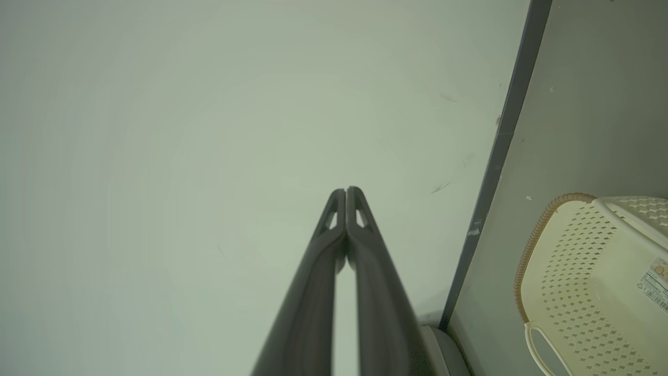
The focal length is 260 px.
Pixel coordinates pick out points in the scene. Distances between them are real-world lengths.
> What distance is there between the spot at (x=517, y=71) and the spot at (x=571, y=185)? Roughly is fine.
Roughly 0.26 m in a straight line.
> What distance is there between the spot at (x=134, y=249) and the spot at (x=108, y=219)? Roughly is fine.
Roughly 0.11 m in a straight line.
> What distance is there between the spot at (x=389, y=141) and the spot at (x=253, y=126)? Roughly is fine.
Roughly 0.30 m in a straight line.
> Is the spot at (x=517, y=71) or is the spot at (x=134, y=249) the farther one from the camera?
It would be the spot at (x=134, y=249).
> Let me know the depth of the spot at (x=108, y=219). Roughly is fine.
0.58 m.
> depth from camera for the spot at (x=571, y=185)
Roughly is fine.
Approximately 0.46 m.
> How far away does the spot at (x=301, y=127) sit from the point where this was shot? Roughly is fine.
Maybe 0.54 m.
